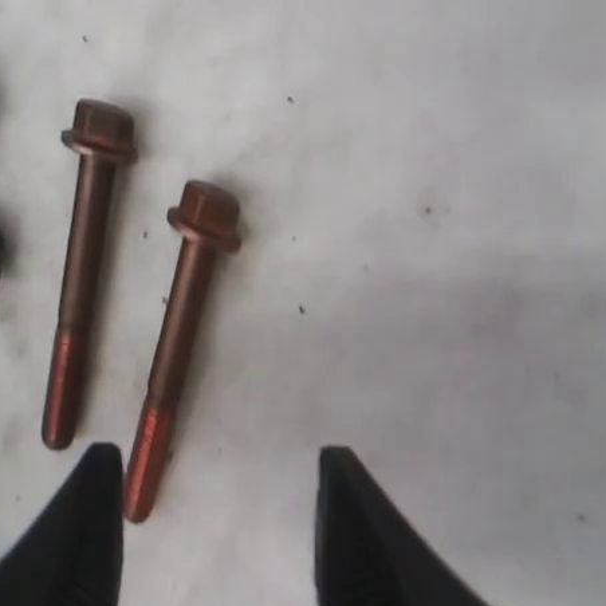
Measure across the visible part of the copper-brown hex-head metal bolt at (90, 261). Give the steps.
Physical span ≈ 7.9 cm
Endpoints: (80, 411), (102, 102)
Span in the image = √((102 − 80)² + (411 − 102)²) = 310 px
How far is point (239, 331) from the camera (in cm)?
16.5
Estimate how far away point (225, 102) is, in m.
0.155
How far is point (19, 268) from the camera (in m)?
0.171
